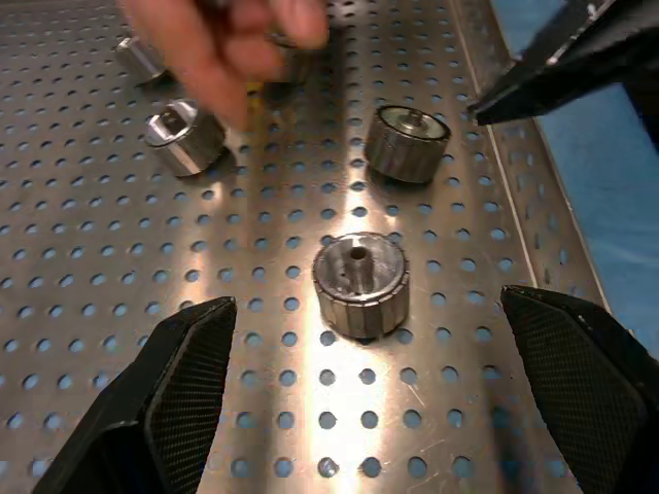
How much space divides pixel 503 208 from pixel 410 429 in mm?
101

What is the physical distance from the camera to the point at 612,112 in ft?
0.70

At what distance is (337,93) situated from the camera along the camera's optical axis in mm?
219

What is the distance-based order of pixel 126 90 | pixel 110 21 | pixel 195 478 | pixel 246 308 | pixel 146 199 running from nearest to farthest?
pixel 195 478 → pixel 246 308 → pixel 146 199 → pixel 126 90 → pixel 110 21

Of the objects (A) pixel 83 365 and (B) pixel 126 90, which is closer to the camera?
(A) pixel 83 365

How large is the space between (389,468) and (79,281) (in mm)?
147

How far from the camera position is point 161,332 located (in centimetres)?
7.9

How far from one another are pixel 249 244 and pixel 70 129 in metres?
0.14

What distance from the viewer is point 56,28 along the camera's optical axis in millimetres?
276

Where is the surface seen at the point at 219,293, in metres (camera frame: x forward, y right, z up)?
(0.166, -0.045, -0.018)

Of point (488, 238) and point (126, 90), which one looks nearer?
point (488, 238)

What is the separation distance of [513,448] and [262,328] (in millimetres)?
96

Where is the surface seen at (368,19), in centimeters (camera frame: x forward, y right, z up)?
(25.2, 2.4, 14.5)

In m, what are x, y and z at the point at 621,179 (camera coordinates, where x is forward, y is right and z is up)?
(0.192, 0.140, 0.034)

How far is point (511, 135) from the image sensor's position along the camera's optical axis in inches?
7.52

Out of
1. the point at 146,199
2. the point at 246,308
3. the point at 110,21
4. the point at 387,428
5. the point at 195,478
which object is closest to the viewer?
the point at 195,478

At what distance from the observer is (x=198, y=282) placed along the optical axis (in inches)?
6.68

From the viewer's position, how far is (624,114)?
214 millimetres

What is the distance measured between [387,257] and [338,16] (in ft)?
0.62

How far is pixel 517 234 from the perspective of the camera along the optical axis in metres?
0.17

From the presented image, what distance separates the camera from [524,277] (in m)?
0.16

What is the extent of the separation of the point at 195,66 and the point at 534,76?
0.13 meters
